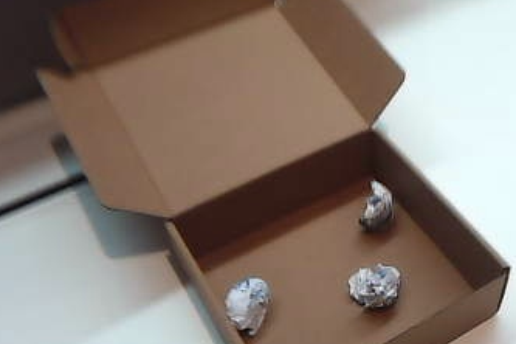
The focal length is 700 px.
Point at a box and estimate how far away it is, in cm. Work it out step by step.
Pixel: (223, 93)
Edge pixels: (167, 229), (396, 89)
Span in the image = √((396 − 167)² + (229 − 89)²) = 268 px
Physical span ≈ 23.1 cm
Depth = focal length × physical span / span in the image = 700 × 23.1 / 268 = 60.3 cm
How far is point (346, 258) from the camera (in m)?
0.609
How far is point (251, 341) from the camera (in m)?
0.556
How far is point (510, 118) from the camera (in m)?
0.727
